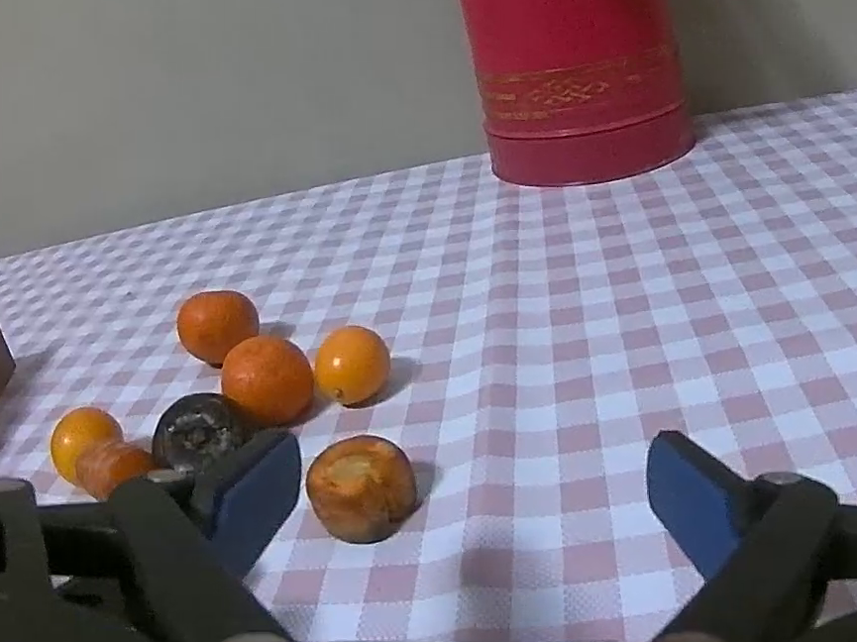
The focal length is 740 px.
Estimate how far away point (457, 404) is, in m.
0.282
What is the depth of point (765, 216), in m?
0.379
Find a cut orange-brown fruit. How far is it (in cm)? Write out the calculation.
Position in the image: (363, 487)
Endpoints: (314, 514), (411, 465)
Apparent size = sqrt((411 - 314)**2 + (514 - 465)**2) = 109 px
True size ~ 3.5 cm
Distance = focal length * true size / apparent size = 740 * 3.5 / 109 = 23.8 cm
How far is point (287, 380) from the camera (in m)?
0.286
